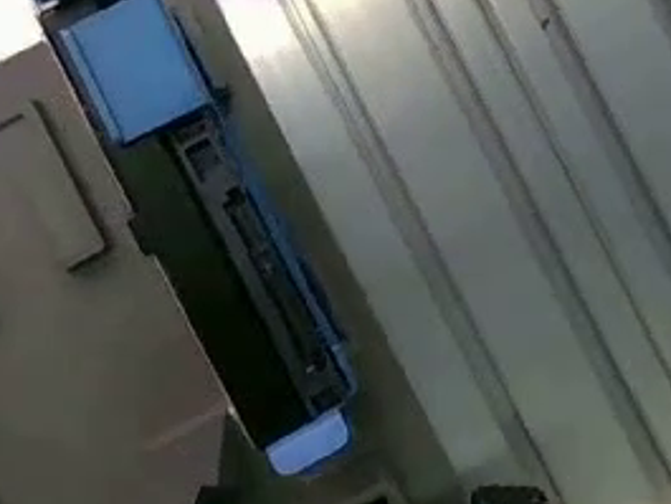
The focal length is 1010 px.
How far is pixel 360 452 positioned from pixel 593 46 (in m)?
0.168

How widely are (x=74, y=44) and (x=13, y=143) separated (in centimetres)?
15.4

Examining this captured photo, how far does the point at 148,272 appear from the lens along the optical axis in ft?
1.150

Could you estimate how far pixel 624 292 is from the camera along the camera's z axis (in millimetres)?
374

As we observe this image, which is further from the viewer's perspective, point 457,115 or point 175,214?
point 457,115

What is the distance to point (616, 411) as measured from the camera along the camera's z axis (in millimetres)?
377

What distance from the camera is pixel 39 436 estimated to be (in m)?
0.353

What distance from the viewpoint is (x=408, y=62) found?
362 mm

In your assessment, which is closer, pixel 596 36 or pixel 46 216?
pixel 46 216

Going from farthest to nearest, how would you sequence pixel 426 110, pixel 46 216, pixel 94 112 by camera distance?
pixel 426 110, pixel 46 216, pixel 94 112

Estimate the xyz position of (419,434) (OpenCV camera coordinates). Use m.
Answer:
(0.029, 0.063, 0.365)

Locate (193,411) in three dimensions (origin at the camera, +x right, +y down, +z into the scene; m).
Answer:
(-0.050, 0.055, 0.356)

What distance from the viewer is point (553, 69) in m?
0.366

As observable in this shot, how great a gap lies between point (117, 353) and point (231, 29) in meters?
0.121

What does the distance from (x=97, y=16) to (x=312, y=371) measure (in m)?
0.084

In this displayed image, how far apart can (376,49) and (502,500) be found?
0.765 feet

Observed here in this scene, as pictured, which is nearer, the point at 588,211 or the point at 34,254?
the point at 34,254

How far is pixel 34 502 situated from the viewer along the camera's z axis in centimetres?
35.5

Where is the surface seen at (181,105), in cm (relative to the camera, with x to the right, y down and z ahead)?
(-3.1, -2.9, 19.8)

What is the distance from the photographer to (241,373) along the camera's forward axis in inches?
8.16

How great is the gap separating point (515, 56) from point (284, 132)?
8.9 centimetres

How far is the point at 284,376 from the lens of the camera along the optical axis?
208mm

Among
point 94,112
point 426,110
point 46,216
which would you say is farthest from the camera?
point 426,110
